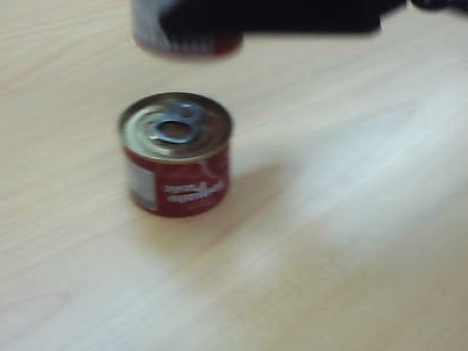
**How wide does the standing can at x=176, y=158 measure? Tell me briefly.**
Looks like 4.8 centimeters.

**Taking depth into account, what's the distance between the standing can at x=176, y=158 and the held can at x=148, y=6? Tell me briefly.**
Straight line: 6.6 centimeters.

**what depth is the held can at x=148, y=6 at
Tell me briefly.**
I'd say 22.6 centimeters.

